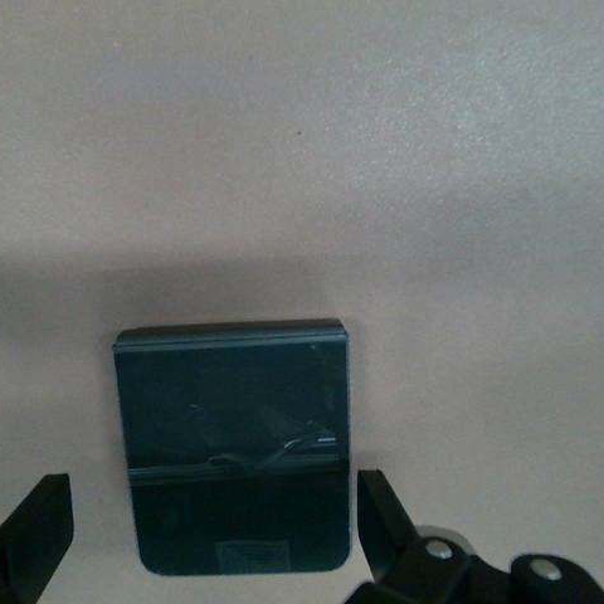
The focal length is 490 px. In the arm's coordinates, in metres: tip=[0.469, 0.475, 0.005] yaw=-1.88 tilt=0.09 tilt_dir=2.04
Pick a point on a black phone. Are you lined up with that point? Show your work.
Black phone: pixel (232, 428)
Going straight down, the gripper lands at: (215, 481)
Error right in the image ≈ 0.007 m
Error up in the image ≈ 0.025 m
Image right, in the arm's axes = (cos(yaw), sin(yaw)) = (cos(-1.88), sin(-1.88)) = (-0.304, -0.953)
Image up, in the arm's axes = (-sin(yaw), cos(yaw)) = (0.953, -0.304)
Move = error right × image right + error up × image up = 0.007 × (-0.304, -0.953) + 0.025 × (0.953, -0.304) = (0.022, -0.014) m
Goal = tip + move = (0.469, 0.475) + (0.022, -0.014) = (0.491, 0.461) m
Length of the move = √(0.022² + (-0.014)²) = 0.026 m
Lined up (within 0.02 m)? 0.026 ≥ 0.02, so no
